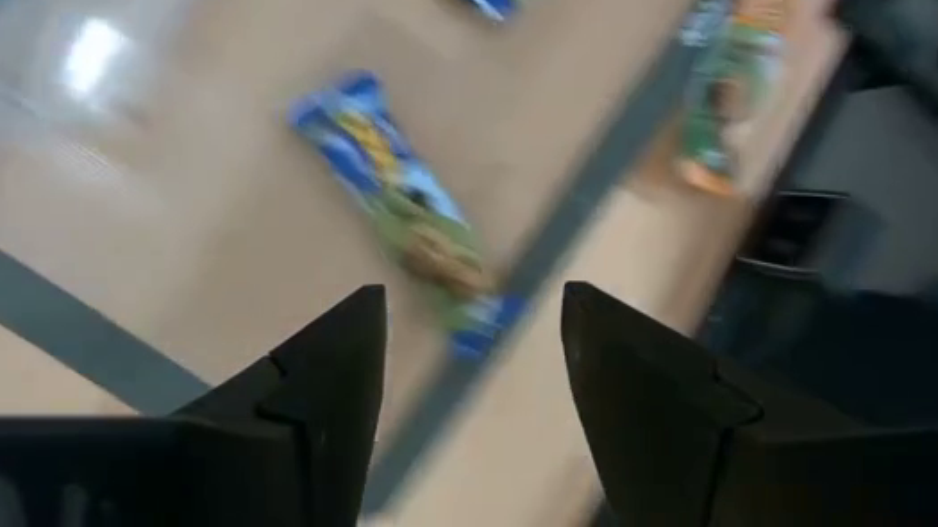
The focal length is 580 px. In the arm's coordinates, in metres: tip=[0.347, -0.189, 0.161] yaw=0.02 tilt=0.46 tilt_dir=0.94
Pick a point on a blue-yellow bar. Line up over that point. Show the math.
Blue-yellow bar: pixel (399, 220)
Where the gripper would land: (344, 255)
Gap right in the image ≈ 0.022 m
Gap up in the image ≈ 0.017 m
Image right, in the arm's axes = (cos(yaw), sin(yaw)) = (cos(0.02), sin(0.02)) = (1.000, 0.020)
Image up, in the arm's axes = (-sin(yaw), cos(yaw)) = (-0.020, 1.000)
Move = gap right · image right + gap up · image up = 0.022 · (1.000, 0.020) + 0.017 · (-0.020, 1.000) = (0.022, 0.017) m
Goal = tip + move = (0.347, -0.189) + (0.022, 0.017) = (0.369, -0.172) m
Length of the move = √(0.022² + 0.017²) = 0.028 m
Lined up before the move (within 0.02 m)? 0.028 ≥ 0.02, so no
